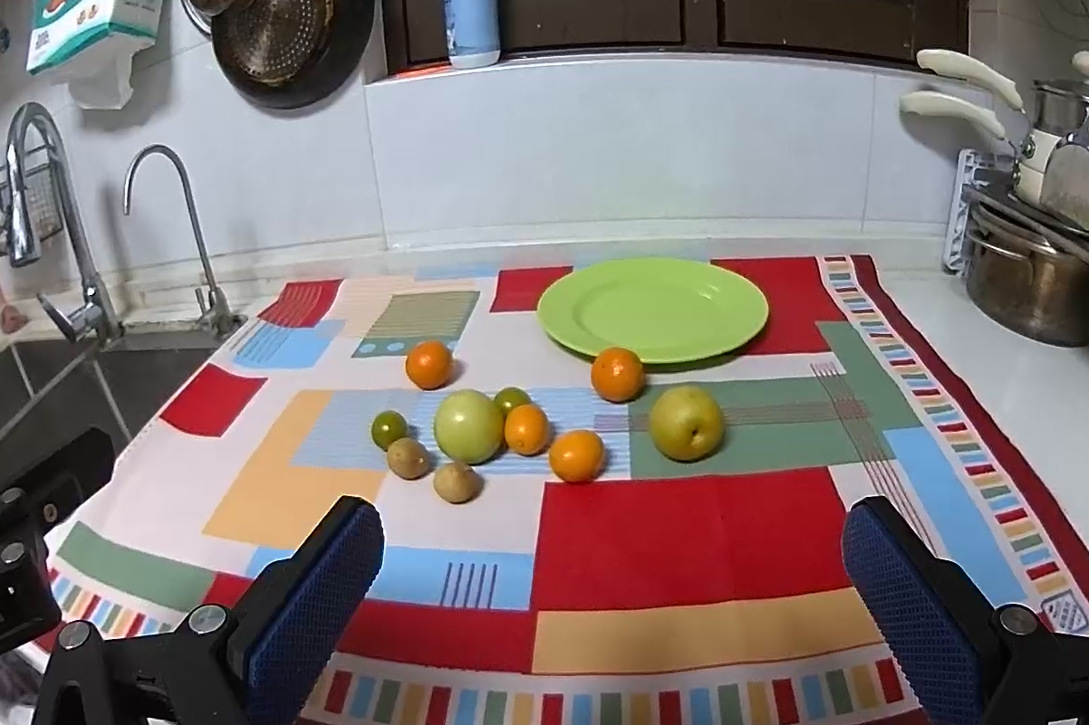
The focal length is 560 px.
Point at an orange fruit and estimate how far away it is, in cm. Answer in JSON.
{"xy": [577, 455], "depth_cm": 33.9}
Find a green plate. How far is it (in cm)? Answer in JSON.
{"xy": [662, 309], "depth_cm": 54.9}
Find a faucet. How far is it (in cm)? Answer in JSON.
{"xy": [220, 320], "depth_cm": 57.1}
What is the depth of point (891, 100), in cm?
55.9
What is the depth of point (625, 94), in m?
0.563
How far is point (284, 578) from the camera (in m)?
0.075
